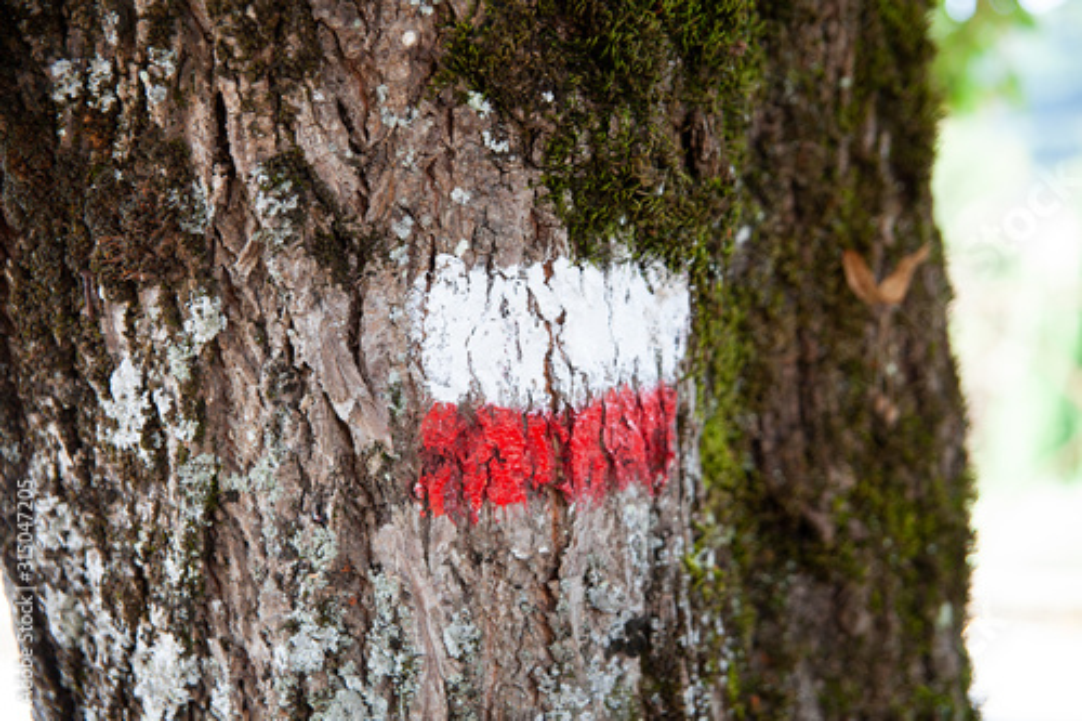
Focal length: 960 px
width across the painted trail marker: 102 millimetres
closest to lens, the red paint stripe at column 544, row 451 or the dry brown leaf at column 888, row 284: The red paint stripe
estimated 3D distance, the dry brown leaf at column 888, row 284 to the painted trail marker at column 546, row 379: 171 millimetres
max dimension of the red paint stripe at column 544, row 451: 93 millimetres
